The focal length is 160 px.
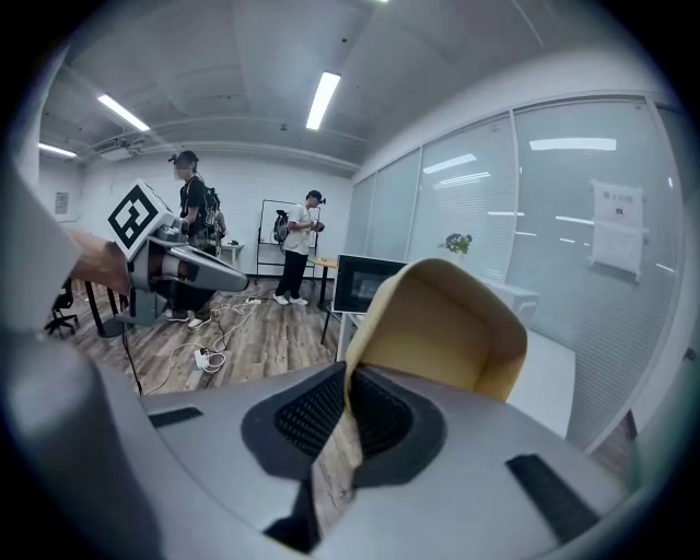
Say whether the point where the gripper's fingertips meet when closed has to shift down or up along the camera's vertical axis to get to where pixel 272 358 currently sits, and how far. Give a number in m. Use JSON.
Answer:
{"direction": "down", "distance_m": 0.630}

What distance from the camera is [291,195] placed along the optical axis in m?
3.058

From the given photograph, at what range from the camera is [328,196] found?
10.917ft

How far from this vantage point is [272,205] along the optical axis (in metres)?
2.944

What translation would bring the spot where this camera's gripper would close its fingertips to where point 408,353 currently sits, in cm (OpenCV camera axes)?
(5.8, 1.3, 3.2)

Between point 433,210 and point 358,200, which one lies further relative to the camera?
point 358,200

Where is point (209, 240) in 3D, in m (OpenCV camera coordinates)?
(-2.555, -0.735, 2.351)

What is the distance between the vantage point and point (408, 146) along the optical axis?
5.827 ft

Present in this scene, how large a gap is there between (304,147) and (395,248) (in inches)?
109.74

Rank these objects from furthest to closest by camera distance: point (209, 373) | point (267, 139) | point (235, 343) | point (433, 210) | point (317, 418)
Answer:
point (267, 139), point (433, 210), point (235, 343), point (209, 373), point (317, 418)

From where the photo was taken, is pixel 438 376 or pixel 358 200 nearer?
pixel 438 376

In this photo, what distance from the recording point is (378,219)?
2.448 m

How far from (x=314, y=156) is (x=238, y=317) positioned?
10.398ft

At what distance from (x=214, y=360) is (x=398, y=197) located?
268.5 centimetres

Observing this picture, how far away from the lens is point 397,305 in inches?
5.29

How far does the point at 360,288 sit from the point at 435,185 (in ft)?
5.028

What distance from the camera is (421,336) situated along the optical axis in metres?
0.141

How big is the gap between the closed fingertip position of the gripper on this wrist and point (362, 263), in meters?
0.568

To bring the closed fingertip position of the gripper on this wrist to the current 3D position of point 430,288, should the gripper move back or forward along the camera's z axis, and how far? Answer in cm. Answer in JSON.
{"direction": "forward", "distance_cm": 2.6}

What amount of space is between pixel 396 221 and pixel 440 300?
214.4cm

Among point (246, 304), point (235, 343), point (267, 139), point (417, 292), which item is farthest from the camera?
point (267, 139)

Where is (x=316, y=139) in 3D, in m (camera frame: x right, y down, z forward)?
(-0.725, -2.880, 2.691)

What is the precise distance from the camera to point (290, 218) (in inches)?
88.38

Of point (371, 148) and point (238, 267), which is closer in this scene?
point (371, 148)

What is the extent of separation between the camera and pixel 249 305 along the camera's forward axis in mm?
2106

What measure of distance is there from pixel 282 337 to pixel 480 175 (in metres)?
2.405

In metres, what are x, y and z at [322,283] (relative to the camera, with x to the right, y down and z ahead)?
(-0.487, 0.044, 2.612)
